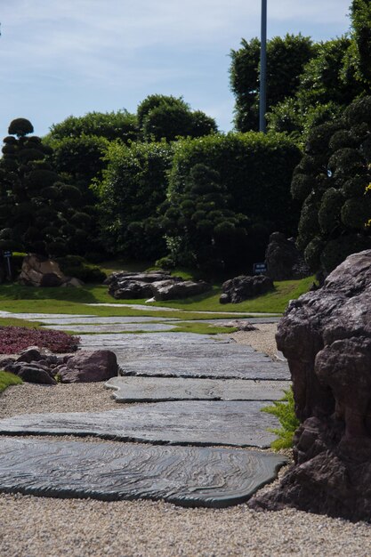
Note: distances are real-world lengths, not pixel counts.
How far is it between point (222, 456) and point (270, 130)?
104 feet

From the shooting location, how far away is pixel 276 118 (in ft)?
121

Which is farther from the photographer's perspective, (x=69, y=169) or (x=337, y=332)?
(x=69, y=169)

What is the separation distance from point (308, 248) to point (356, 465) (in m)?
19.1

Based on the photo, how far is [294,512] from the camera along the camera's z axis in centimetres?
398

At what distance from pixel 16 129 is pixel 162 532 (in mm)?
31680

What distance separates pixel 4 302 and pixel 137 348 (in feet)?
51.6

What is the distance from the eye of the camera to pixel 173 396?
7145mm

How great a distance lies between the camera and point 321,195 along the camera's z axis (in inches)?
901

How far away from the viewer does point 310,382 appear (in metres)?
4.30

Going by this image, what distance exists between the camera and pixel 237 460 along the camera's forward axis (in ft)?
15.4

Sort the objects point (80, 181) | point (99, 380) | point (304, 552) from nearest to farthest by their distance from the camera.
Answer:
point (304, 552)
point (99, 380)
point (80, 181)

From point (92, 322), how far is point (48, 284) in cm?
1419

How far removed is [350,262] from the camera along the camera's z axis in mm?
4582

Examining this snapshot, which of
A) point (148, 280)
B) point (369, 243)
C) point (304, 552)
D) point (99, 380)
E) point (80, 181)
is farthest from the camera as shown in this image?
point (80, 181)

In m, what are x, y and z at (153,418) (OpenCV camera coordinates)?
(-0.24, 1.03, 6.07)

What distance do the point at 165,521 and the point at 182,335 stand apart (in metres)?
9.50

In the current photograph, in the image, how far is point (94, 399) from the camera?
748 cm

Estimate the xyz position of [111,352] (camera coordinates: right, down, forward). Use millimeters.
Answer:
(-819, 824, 9125)

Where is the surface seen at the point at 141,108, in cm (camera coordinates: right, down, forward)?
(-255, -996, 4809)

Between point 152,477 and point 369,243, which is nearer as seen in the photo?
point 152,477

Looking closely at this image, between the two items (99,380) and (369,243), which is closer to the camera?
(99,380)

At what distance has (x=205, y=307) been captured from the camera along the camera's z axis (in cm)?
2492
